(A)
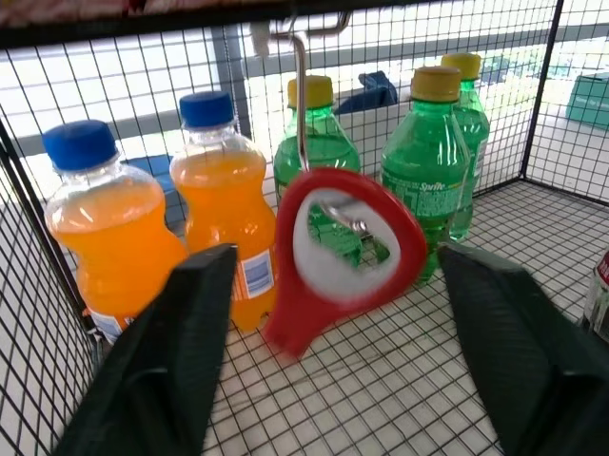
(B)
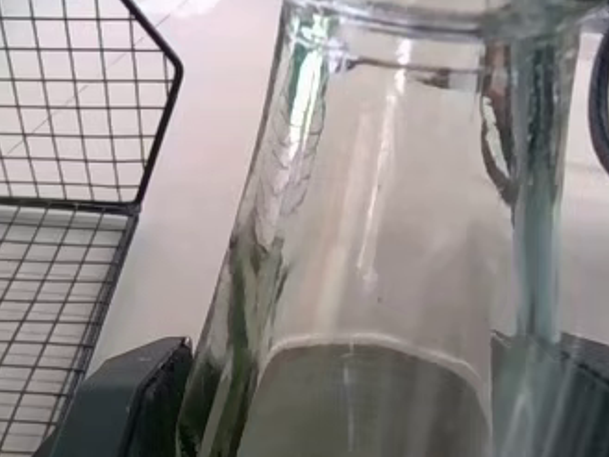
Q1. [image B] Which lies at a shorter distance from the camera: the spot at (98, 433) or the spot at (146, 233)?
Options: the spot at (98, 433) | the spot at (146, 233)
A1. the spot at (98, 433)

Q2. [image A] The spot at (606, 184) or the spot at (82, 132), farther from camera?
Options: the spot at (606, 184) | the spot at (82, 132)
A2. the spot at (606, 184)

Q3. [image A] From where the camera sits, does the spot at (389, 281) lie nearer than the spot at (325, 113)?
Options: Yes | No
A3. Yes

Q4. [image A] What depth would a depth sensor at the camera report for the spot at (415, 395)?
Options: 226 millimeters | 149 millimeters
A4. 226 millimeters

